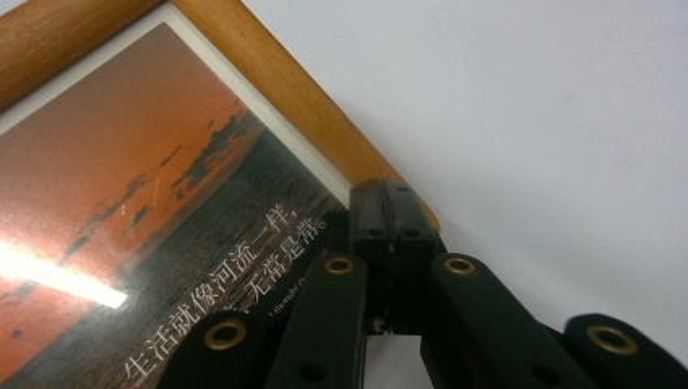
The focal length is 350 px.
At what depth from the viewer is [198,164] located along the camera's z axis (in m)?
0.101

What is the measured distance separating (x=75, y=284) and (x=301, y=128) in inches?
2.96

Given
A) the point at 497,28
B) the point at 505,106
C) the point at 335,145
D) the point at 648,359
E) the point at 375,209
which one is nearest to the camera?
the point at 648,359

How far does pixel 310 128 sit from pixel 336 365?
77 millimetres

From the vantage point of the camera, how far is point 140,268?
95 mm

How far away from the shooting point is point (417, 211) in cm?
9.1

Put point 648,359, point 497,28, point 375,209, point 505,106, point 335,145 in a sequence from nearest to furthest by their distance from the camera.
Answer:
point 648,359, point 375,209, point 335,145, point 505,106, point 497,28

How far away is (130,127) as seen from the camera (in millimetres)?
97

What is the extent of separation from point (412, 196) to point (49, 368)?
0.344ft

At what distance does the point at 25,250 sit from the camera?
9.1 cm

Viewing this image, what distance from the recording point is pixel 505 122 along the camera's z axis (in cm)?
15.6

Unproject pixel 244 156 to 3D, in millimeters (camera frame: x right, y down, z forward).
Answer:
(-29, -12, 105)

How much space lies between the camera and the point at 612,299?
0.119 meters

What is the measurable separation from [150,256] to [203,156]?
3.1cm

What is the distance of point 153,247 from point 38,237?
2.8 centimetres

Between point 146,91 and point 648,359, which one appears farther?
point 146,91

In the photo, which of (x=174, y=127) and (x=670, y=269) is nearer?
(x=174, y=127)

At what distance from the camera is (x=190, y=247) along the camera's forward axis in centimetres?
9.8

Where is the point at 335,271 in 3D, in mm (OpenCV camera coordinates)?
(-2, 16, 74)

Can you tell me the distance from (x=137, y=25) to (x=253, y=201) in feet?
0.198

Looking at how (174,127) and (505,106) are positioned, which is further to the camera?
(505,106)

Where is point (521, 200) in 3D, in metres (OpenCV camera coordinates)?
(0.071, 0.002, 0.139)

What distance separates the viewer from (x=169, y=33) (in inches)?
4.05
